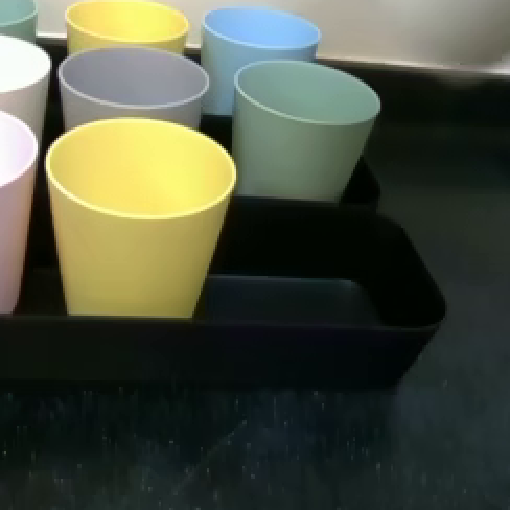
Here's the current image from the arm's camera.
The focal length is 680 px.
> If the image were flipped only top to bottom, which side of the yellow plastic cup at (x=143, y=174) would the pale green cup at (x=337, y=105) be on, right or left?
right
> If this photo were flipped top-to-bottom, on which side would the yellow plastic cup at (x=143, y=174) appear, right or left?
left
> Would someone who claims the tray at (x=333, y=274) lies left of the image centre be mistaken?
yes
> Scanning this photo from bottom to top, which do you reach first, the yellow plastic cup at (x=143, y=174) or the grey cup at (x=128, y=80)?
the yellow plastic cup
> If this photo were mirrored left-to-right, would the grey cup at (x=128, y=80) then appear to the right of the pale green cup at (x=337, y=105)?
yes
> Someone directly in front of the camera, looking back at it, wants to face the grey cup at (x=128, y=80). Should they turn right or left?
right
